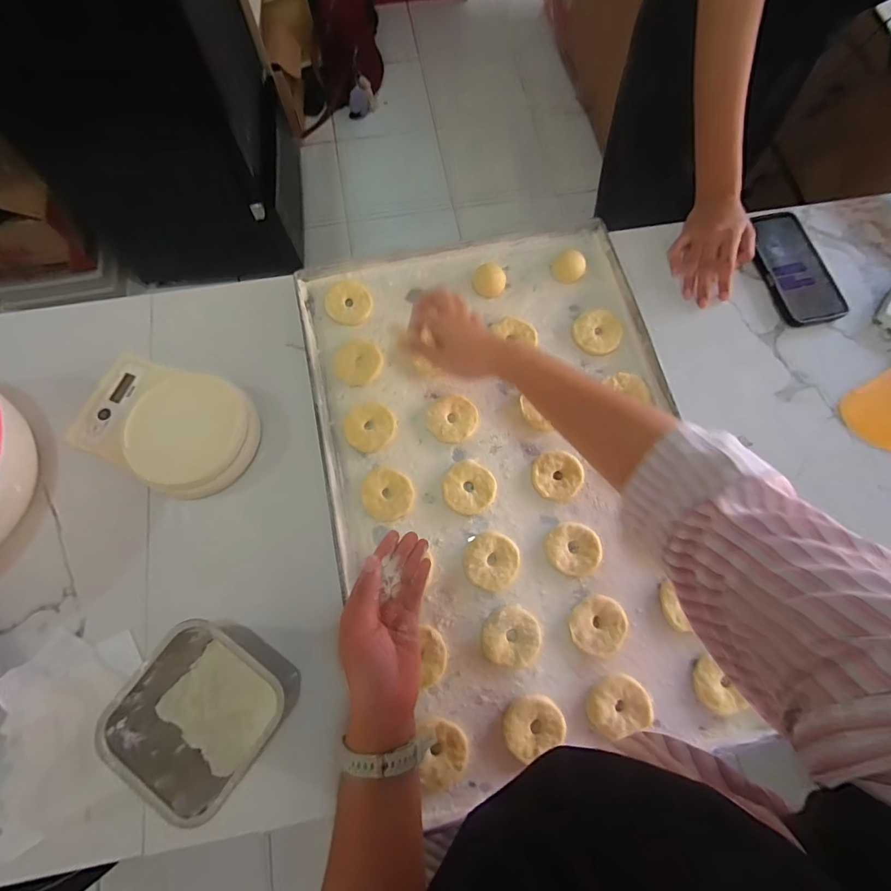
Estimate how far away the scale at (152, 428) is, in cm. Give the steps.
Opposite edges: (98, 383), (248, 467)
Real size: about 19.2 cm
Apparent size = sqrt((248 - 98)^2 + (467 - 383)^2) = 172 px
Focal length: about 430 px
Distance = focal length * real size / apparent size = 430 * 19.2 / 172 = 48.0 cm
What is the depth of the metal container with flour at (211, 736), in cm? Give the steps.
Opposite edges: (261, 638), (135, 793)
Real size: about 17.8 cm
Apparent size = sqrt((261 - 135)^2 + (793 - 638)^2) = 200 px
Distance = focal length * real size / apparent size = 430 * 17.8 / 200 = 38.3 cm
